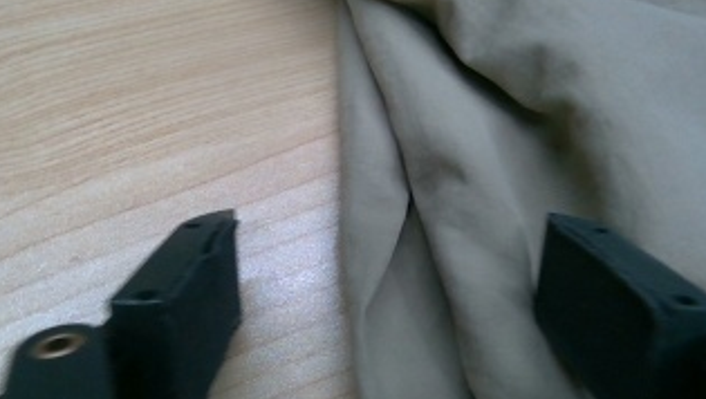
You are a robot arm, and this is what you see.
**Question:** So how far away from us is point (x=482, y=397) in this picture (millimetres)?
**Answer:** Measured from the camera, point (x=482, y=397) is 87 mm away.

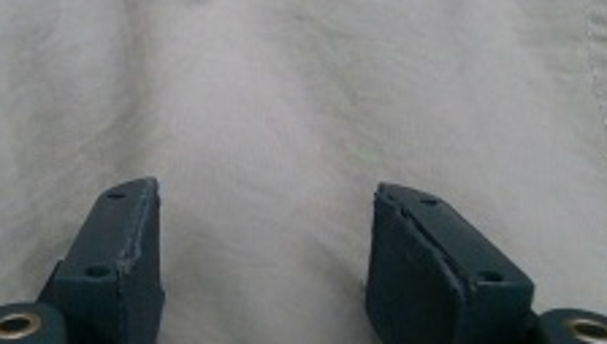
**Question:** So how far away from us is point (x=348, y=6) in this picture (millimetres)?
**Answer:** Measured from the camera, point (x=348, y=6) is 185 mm away.

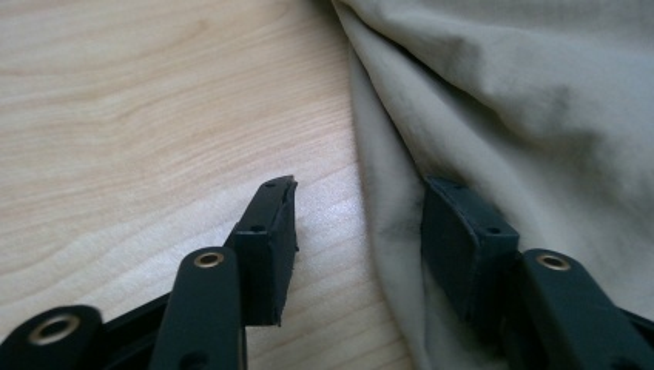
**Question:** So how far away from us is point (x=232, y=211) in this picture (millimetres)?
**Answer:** Measured from the camera, point (x=232, y=211) is 116 mm away.

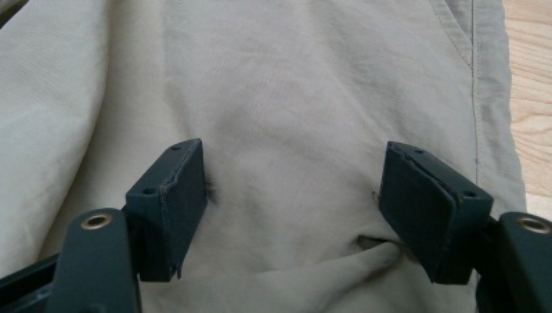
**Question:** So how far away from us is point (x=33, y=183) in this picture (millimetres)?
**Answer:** Measured from the camera, point (x=33, y=183) is 86 mm away.

